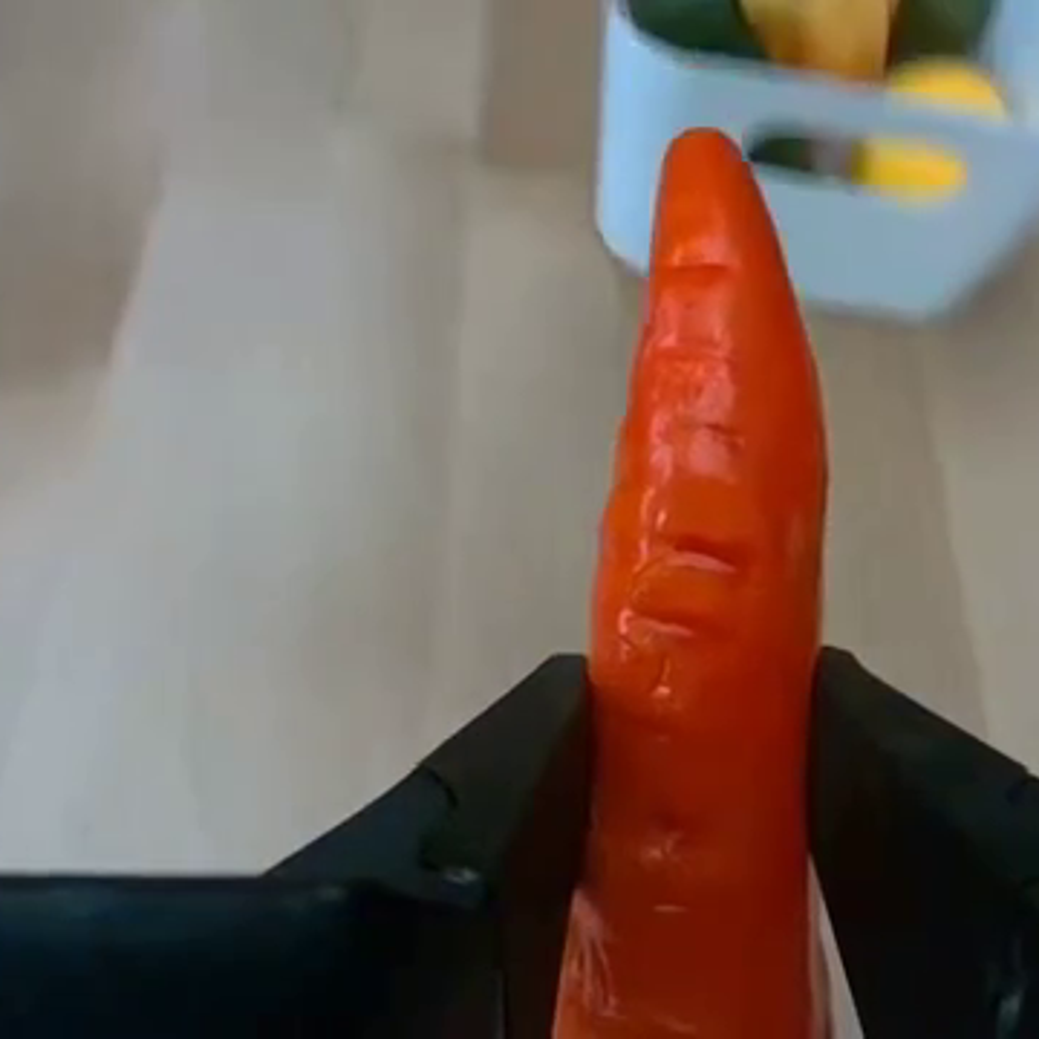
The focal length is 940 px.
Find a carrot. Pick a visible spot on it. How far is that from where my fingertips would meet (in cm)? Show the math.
Where the fingertips would meet: pixel (698, 693), depth ≈ 11.0 cm
Carrot: pixel (691, 953), depth ≈ 9.1 cm
Forward = object depth − fingertip depth = 9.1 − 11.0 = -1.9 cm
Right of the fingertips ≈ -0.2 cm
Down from the fingertips ≈ 2.2 cm
Total distance = √(forward² + right² + down²) = √((-1.9)² + (-0.2)² + 2.2²) = 2.9 cm
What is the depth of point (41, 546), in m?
0.229
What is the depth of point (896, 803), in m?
0.076
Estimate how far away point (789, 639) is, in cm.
9.7
